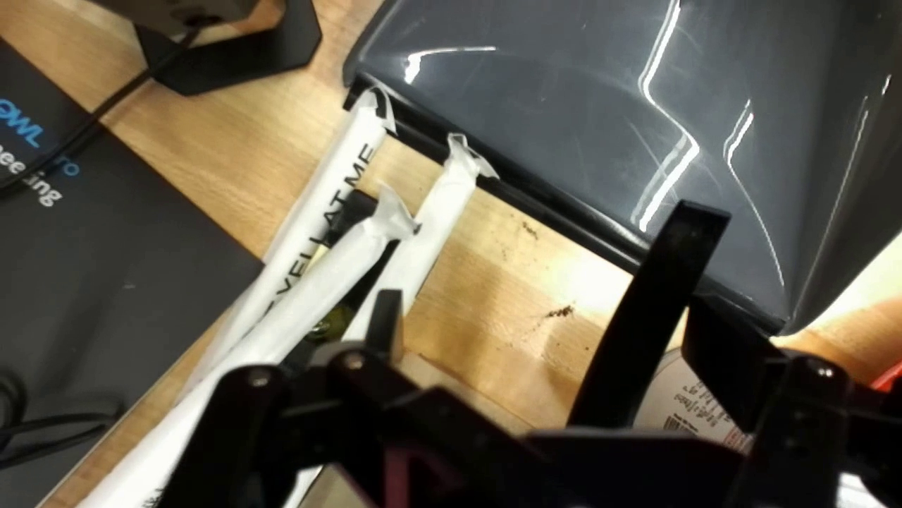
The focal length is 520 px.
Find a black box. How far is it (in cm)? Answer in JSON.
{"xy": [84, 283], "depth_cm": 18.5}
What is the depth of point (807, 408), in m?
0.093
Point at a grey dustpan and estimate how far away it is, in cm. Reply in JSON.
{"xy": [598, 107], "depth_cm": 21.7}
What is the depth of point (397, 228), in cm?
17.7
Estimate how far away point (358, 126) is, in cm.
19.7
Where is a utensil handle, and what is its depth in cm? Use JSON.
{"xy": [648, 317], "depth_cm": 15.0}
